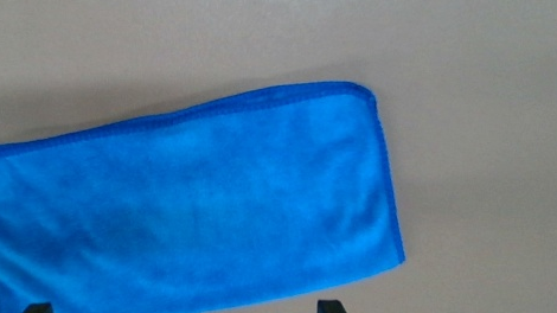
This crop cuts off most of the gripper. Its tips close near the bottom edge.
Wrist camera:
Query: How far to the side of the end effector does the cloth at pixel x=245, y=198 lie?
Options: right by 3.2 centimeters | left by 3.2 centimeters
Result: right by 3.2 centimeters
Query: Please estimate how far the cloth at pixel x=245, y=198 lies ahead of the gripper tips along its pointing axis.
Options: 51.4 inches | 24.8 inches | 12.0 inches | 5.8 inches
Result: 5.8 inches
